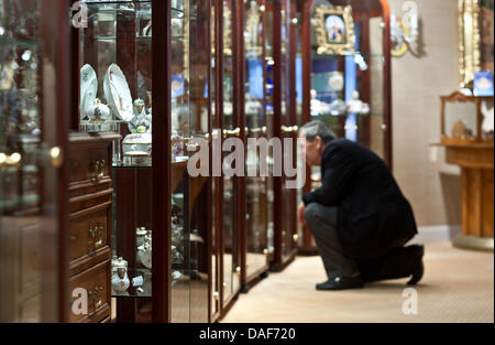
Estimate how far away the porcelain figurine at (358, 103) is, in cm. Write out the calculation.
Edges: (356, 90), (356, 114)
Physical size ≈ 16.9 cm
Apparent size = 114 - 90 = 24 px
Focal length ≈ 850 px
Depth = focal length * physical size / apparent size = 850 * 16.9 / 24 = 598.5 cm
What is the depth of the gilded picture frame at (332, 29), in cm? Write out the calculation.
Edges: (334, 5), (334, 54)
Physical size ≈ 34.6 cm
Apparent size = 54 - 5 = 49 px
Depth = focal length * physical size / apparent size = 850 * 34.6 / 49 = 600.2 cm
